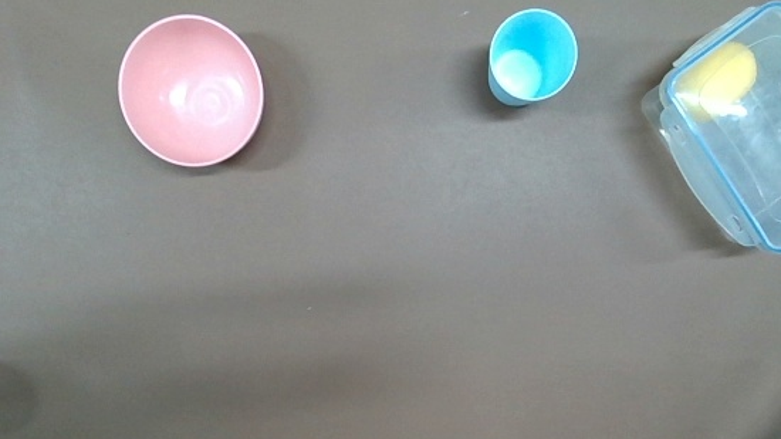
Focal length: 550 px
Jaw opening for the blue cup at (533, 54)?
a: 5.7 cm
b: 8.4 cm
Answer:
b
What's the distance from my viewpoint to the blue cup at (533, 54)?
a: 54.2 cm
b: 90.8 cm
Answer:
a
